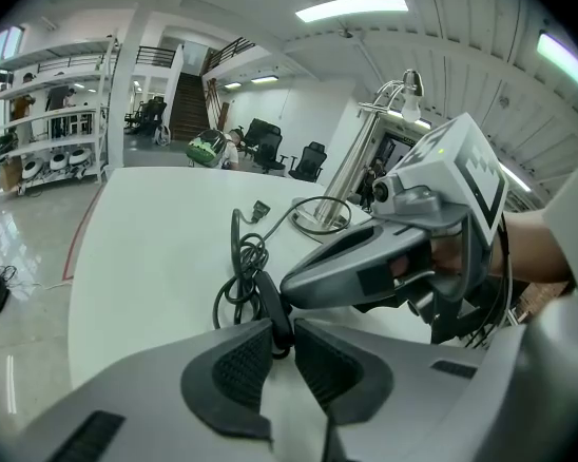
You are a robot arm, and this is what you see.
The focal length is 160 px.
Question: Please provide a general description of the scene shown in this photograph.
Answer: A gripper is positioned over a white table on which a dark, coiled cable lies, while another gripper device reaches in from the right. The setting is a bright indoor workspace with white walls, ceiling lights and a glossy floor. Shelves, office chairs and a staircase are visible in the background.

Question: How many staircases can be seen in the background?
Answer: There is one staircase.

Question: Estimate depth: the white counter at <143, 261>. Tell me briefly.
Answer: 11.7 centimeters, roughly.

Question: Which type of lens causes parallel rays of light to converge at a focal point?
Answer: A convex lens

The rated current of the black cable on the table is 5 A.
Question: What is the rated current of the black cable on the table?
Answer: 5 A

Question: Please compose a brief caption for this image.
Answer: Grippers handling a black cable on a white table

